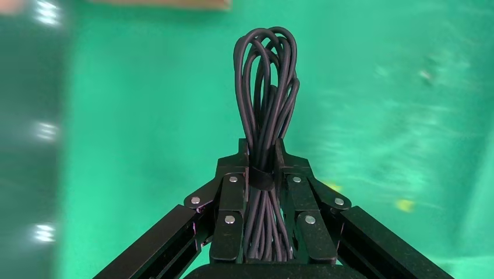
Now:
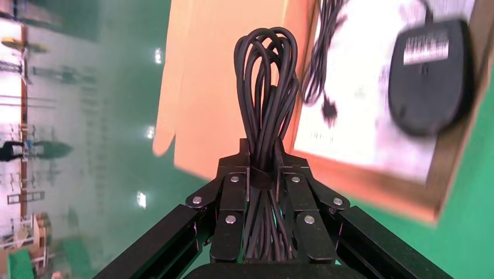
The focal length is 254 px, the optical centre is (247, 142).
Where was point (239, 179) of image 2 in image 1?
on the gripper
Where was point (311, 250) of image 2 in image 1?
on the gripper
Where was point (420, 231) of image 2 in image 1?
[236, 30]
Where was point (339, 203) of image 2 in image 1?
on the gripper
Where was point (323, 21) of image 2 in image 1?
out of view
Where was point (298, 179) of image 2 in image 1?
on the gripper
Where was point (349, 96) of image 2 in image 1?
out of view
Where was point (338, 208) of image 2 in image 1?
on the gripper
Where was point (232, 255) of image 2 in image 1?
on the gripper
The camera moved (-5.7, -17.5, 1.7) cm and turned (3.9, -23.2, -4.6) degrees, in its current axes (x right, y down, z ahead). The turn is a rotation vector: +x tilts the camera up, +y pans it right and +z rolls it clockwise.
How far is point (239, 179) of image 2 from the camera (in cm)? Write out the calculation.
Match in image 1: it moves with the camera, so can't triangulate
Depth ~ 12.3 cm
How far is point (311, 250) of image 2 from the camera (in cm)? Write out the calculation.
Match in image 1: it moves with the camera, so can't triangulate
Depth ~ 8.2 cm
